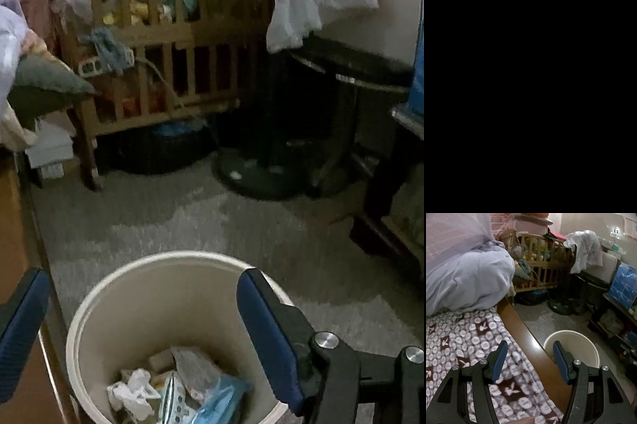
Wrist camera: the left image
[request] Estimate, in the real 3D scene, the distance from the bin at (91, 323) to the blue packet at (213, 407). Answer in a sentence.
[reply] The real-world distance between the bin at (91, 323) and the blue packet at (213, 407) is approximately 231mm.
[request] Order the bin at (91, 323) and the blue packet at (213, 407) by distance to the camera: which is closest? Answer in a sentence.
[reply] Of the bin at (91, 323) and the blue packet at (213, 407), the camera is closer to the bin.
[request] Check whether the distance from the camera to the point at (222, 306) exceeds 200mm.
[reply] Yes
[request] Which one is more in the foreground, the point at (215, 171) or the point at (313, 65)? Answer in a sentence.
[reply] Of the point at (215, 171) and the point at (313, 65), nearest the camera position is the point at (313, 65).
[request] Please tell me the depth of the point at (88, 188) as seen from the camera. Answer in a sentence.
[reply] Seen from the camera, the point at (88, 188) lies at a depth of 1119mm.
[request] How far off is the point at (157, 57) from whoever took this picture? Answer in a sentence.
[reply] Relative to the camera, the point at (157, 57) sits at a depth of 973mm.
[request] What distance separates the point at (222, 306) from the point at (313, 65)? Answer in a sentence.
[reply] Measured in 3D, the distance from the point at (222, 306) to the point at (313, 65) is 782mm.
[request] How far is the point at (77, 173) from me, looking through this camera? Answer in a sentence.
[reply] From where the picture was taken, the point at (77, 173) is about 1147mm away.
